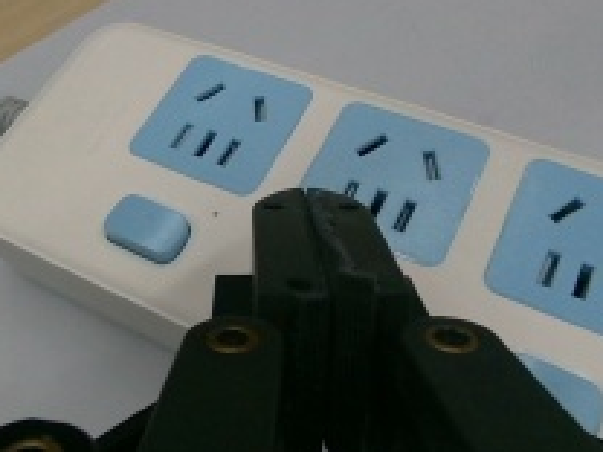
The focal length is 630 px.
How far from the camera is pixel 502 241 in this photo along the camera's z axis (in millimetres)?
128

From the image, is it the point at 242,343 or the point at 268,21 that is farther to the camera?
the point at 268,21

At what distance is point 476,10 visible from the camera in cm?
20.6

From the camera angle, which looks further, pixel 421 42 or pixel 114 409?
pixel 421 42

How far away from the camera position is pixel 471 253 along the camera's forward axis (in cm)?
12.7

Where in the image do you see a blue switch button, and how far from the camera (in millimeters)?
(146,230), 132 millimeters

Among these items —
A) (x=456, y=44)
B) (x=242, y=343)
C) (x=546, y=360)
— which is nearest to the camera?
(x=242, y=343)

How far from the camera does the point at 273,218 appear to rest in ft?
0.317

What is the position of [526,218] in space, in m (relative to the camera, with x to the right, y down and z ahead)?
(0.045, -0.001, 0.131)

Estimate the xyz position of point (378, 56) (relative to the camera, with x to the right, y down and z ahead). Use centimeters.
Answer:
(2.3, -5.2, 19.8)

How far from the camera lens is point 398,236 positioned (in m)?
0.130

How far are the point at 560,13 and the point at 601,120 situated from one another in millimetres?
44

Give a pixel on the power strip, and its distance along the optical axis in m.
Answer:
(82, 201), 0.140 m

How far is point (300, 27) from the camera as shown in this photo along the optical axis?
0.678 feet

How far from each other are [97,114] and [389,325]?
10.3 centimetres

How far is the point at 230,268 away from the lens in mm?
129

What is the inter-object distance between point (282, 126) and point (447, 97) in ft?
0.211

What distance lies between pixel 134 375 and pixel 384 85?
11.0 centimetres

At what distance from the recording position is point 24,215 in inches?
5.47
